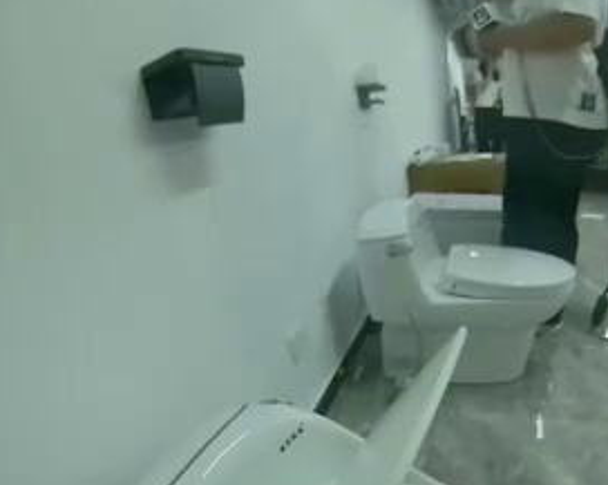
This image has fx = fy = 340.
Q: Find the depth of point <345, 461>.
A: It's roughly 42.2 centimeters from the lens.
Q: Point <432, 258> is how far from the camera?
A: Point <432, 258> sits about 119.2 centimeters away.
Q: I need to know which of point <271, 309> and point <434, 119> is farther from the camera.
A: It would be point <434, 119>.
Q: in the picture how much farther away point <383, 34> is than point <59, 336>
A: The gap is 152.0 centimeters.
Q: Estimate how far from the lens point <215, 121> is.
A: Looks like 62.8 centimeters.
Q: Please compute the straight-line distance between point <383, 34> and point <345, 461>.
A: They're about 223.6 centimeters apart.
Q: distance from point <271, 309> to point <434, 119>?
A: Just about 330.7 centimeters.
